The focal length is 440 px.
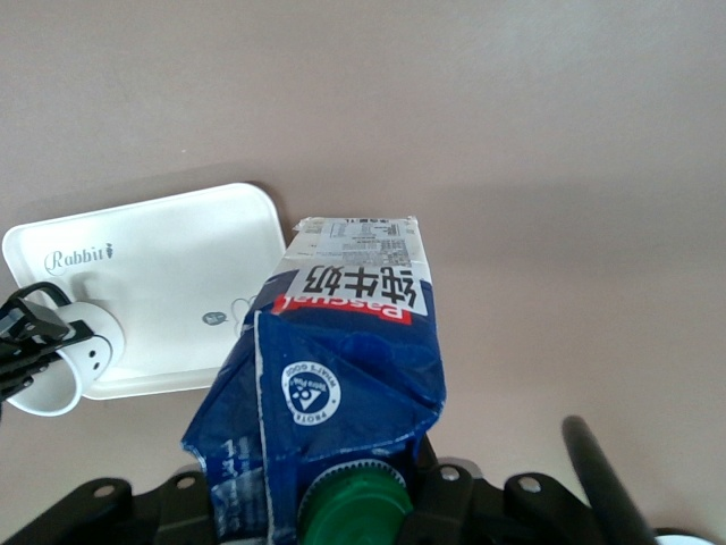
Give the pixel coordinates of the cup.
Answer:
(68, 363)

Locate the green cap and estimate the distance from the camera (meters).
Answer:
(353,500), 0.102 meters

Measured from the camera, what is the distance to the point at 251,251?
44.7 centimetres

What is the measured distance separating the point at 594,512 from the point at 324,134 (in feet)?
1.212

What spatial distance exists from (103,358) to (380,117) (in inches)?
14.71

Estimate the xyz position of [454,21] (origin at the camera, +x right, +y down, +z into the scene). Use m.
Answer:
(0.074, -0.212, 0.365)

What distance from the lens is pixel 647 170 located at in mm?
395

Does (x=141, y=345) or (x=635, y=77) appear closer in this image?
(x=635, y=77)

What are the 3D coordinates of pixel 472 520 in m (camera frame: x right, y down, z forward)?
(0.025, 0.058, 0.103)

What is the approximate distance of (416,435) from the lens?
11.5 cm

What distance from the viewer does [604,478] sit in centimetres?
10.2

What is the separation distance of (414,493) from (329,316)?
56 millimetres

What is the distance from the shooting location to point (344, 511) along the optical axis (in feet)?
0.332

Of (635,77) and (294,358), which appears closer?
(294,358)

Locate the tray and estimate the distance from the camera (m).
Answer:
(171, 273), 0.465 m

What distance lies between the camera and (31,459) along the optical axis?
23.07 inches

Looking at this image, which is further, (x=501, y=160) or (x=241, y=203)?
(x=241, y=203)

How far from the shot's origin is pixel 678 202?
40.3cm

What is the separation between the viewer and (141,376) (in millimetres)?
516

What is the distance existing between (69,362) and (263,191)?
9.73 inches
